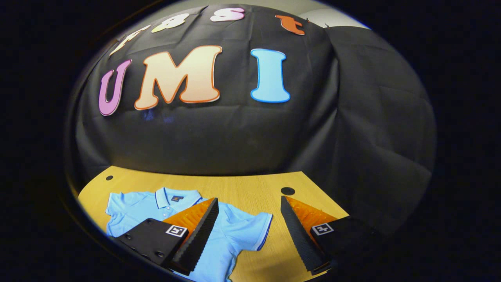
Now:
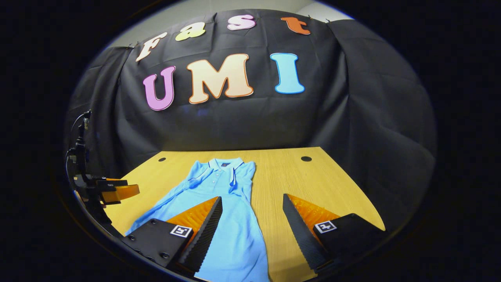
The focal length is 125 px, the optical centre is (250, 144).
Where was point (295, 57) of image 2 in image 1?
[282, 56]
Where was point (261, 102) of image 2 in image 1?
[230, 112]
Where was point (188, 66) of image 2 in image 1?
[145, 60]
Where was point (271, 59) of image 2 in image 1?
[251, 55]
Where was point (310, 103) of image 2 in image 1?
[295, 116]
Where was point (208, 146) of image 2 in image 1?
[158, 168]
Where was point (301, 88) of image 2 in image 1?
[286, 96]
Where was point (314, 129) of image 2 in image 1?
[295, 151]
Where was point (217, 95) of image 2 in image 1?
[169, 99]
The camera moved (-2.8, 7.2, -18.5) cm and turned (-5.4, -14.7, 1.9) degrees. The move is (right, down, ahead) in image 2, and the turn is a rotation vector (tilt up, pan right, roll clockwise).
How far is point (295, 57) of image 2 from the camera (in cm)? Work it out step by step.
Match in image 1: (282, 56)
Lens distortion: too large to triangulate
Depth by eye ~ 51.6 cm
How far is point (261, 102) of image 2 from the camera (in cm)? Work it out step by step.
Match in image 1: (230, 112)
Lens distortion: too large to triangulate
Depth by eye ~ 62.7 cm
